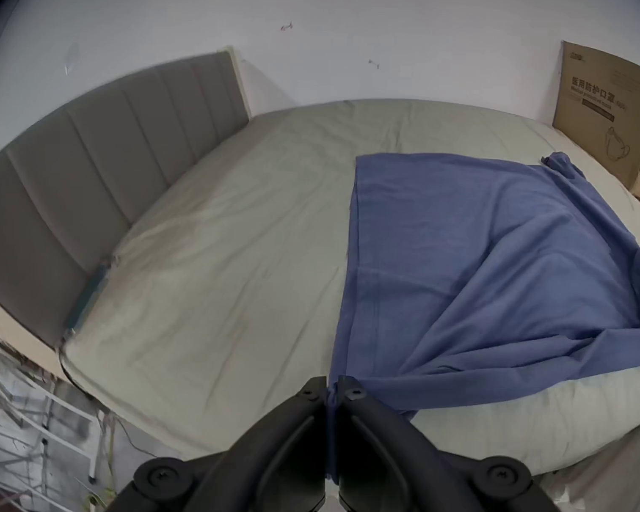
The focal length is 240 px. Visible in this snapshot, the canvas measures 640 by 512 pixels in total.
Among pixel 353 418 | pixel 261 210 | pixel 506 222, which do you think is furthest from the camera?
pixel 261 210

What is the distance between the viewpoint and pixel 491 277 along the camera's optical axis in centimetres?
19.0

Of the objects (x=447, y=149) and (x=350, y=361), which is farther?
(x=447, y=149)

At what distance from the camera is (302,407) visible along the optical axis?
76 millimetres

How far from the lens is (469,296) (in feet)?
0.60

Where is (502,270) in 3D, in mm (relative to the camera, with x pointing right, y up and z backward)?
(179, -10, -193)

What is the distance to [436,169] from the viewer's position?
353mm

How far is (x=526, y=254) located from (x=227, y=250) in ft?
1.17

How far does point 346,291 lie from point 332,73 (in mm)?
1024

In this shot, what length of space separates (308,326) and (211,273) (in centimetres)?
14.7

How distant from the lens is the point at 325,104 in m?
0.89

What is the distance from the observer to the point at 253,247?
292 mm

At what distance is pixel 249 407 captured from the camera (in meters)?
0.16

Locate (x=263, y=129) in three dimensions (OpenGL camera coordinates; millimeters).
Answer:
(-195, 434, -741)

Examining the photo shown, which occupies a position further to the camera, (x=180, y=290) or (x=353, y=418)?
(x=180, y=290)

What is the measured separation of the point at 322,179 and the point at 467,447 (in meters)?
0.39

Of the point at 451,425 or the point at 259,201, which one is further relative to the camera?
the point at 259,201

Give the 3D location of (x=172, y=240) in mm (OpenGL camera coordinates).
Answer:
(-239, 30, -347)

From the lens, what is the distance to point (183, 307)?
0.24 metres

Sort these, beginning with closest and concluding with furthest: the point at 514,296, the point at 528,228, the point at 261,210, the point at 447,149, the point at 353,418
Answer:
the point at 353,418, the point at 514,296, the point at 528,228, the point at 261,210, the point at 447,149

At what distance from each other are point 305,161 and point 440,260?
33.2cm

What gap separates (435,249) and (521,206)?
175 mm

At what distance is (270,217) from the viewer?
1.091 feet
